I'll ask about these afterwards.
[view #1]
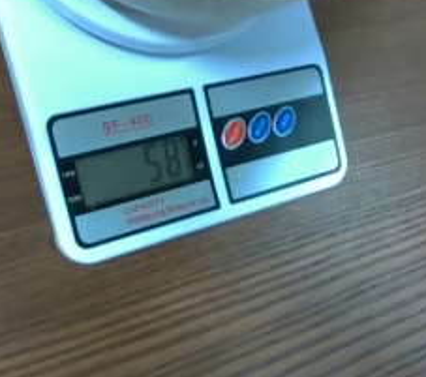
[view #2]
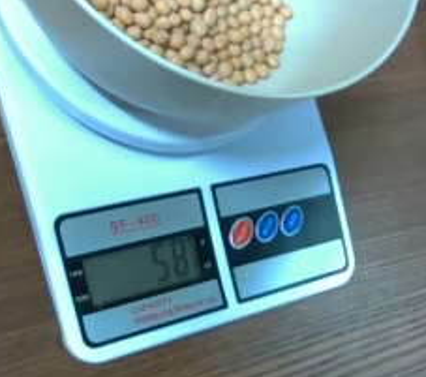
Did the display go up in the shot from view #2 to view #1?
yes
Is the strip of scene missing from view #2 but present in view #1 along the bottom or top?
bottom
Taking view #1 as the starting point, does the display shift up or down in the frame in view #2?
down
